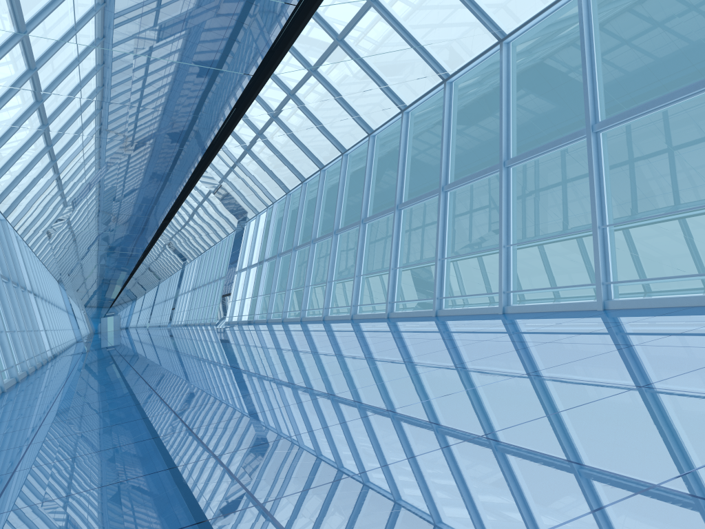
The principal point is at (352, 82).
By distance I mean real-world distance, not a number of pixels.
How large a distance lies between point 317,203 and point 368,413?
15378 millimetres

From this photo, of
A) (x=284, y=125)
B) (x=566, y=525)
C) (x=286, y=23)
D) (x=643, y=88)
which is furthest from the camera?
(x=643, y=88)

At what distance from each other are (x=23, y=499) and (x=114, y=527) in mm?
974

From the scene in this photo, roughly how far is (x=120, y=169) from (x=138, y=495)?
35.6ft

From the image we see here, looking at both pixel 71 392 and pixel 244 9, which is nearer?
pixel 244 9

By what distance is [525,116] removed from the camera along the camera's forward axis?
49.3m

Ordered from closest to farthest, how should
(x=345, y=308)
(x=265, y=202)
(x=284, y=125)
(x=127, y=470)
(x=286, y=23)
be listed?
(x=127, y=470)
(x=286, y=23)
(x=284, y=125)
(x=265, y=202)
(x=345, y=308)

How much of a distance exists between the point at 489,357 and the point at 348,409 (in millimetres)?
1643

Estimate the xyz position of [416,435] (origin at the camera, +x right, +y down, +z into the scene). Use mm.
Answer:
(305, 1691, 2795)

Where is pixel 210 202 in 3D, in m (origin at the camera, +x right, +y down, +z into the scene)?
(-4.30, 3.61, 17.61)

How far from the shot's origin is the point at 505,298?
8.74 m

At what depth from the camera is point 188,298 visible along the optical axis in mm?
39708

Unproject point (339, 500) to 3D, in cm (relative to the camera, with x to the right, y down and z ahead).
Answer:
(-5, 151, 211)

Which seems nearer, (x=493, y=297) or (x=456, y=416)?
(x=456, y=416)

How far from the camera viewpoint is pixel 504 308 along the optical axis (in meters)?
8.65

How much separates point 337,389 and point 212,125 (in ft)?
19.6

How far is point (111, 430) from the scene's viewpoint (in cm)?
429

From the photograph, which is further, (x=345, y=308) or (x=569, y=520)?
(x=345, y=308)

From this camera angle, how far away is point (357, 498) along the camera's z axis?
6.88ft

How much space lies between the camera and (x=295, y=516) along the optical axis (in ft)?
6.64

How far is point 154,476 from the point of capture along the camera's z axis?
2.82m

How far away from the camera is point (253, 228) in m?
24.1

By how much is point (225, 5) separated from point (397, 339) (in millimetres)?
4654
